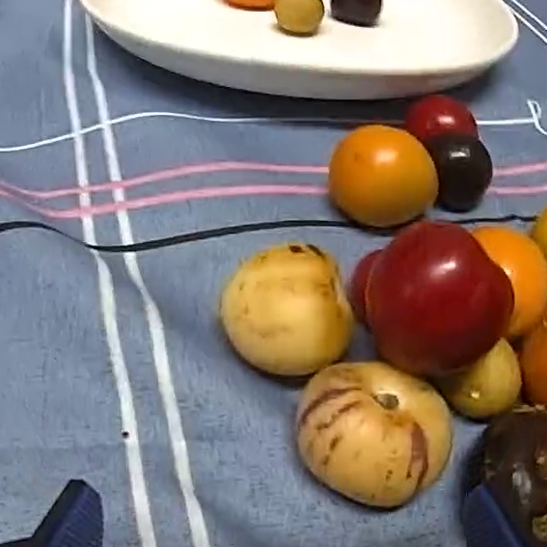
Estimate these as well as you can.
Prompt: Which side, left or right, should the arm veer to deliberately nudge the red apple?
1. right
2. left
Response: 1

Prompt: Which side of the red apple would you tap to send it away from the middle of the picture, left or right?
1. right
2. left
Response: 2

